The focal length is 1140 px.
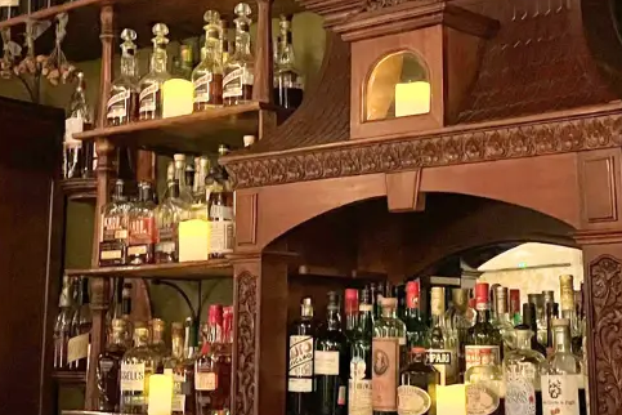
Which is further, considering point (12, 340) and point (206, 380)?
point (12, 340)

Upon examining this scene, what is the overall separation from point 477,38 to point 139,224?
1.20 meters

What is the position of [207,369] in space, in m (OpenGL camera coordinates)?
(-0.27, -0.43, -3.07)

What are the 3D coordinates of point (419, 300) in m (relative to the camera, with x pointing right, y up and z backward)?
(0.27, -0.23, -2.86)

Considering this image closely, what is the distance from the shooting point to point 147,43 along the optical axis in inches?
149

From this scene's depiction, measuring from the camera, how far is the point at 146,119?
3318 millimetres

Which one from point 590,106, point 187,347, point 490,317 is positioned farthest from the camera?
point 187,347

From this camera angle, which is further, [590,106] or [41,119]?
[41,119]

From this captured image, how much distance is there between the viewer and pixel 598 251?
7.40 feet

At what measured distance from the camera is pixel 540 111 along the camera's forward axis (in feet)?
7.71

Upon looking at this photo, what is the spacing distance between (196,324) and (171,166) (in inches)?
20.2

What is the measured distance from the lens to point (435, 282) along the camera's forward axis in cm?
296

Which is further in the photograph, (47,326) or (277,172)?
(47,326)

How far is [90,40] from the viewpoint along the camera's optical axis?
3.87 meters

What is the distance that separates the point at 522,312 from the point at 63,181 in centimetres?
184

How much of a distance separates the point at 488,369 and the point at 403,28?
0.78 m

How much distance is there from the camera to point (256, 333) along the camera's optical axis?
111 inches

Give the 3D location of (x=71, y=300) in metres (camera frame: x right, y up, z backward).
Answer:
(-0.79, -0.31, -3.80)

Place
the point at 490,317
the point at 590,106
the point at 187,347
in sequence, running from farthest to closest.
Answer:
the point at 187,347 → the point at 490,317 → the point at 590,106

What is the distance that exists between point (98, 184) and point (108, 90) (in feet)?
0.93

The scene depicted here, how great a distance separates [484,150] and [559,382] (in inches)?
19.9

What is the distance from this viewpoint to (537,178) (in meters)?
2.34

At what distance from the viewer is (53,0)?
12.1 ft
